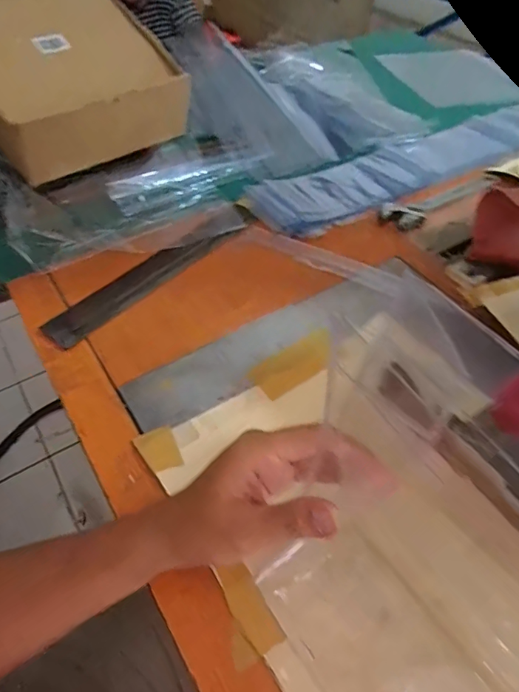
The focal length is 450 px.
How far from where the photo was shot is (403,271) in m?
0.603

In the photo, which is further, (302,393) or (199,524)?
(302,393)

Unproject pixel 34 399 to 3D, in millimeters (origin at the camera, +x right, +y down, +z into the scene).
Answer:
(-755, 180, 1509)

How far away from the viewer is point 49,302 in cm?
52.9

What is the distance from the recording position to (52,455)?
4.305 ft

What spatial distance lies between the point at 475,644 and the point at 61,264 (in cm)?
56.4

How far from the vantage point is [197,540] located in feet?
0.941

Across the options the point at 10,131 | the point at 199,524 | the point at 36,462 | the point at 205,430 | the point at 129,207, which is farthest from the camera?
the point at 36,462

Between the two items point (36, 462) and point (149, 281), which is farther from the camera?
point (36, 462)

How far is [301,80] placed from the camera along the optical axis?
97.3cm

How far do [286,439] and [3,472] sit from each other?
126.4 cm

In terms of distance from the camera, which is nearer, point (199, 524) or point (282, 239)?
point (199, 524)

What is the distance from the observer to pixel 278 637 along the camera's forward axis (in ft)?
1.046

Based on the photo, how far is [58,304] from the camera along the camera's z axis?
529mm

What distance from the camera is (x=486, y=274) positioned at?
0.566 meters

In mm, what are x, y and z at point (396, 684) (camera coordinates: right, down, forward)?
(92, 227, 302)

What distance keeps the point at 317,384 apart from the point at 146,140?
19.18 inches

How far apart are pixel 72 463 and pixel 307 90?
116.5cm

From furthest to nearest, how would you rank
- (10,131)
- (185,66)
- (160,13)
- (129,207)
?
1. (160,13)
2. (185,66)
3. (129,207)
4. (10,131)

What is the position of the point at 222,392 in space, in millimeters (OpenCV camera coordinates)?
(-37, 47, 455)

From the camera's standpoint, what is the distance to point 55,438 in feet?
4.440

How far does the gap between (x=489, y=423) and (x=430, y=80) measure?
1.038 m

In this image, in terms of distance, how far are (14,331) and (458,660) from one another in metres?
1.789
